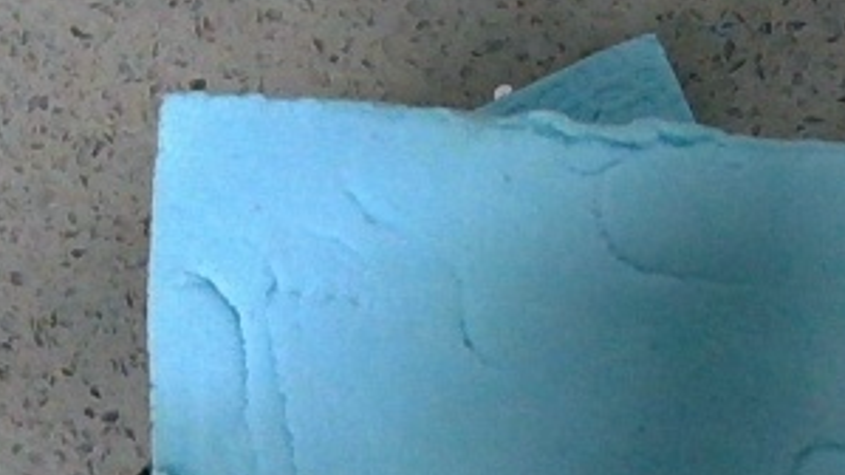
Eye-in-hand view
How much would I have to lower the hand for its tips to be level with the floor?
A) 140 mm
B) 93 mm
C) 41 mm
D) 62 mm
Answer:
B
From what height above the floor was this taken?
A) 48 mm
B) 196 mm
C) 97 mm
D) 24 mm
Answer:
B
